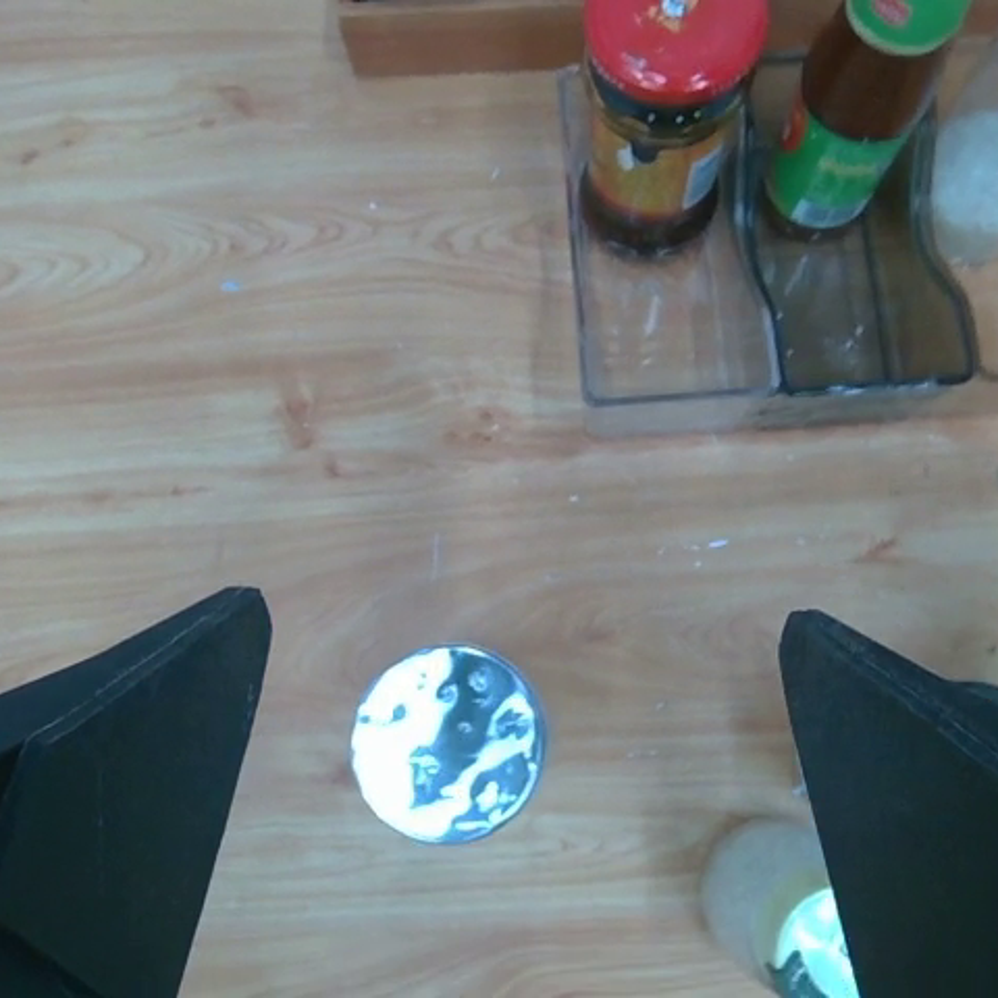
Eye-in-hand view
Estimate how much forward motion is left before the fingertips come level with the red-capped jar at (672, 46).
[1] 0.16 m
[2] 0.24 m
2

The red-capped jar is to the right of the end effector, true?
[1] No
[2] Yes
2

